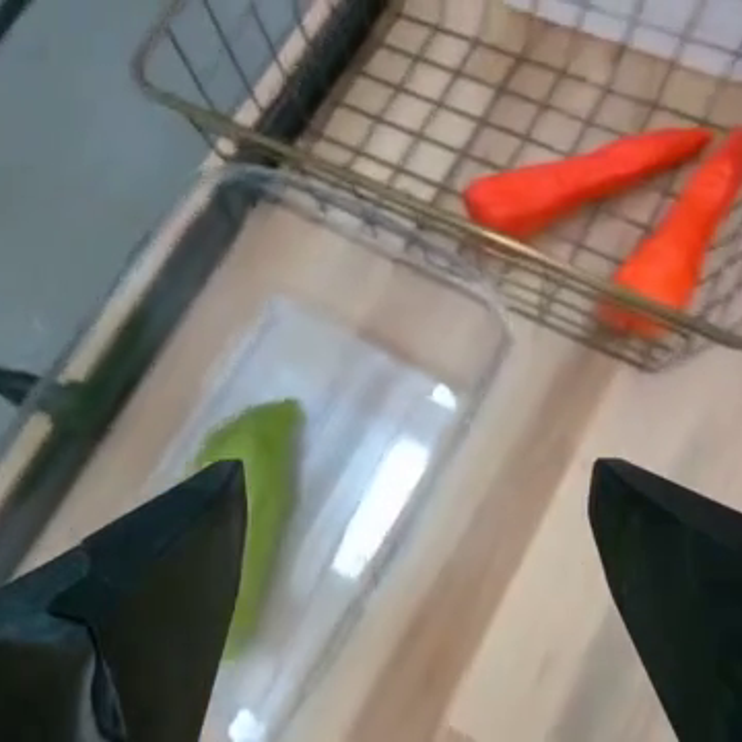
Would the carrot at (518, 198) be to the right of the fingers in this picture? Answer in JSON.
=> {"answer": true}
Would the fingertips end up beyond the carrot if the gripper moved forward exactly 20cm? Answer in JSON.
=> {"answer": false}
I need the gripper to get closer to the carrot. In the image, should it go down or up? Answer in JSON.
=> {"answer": "up"}
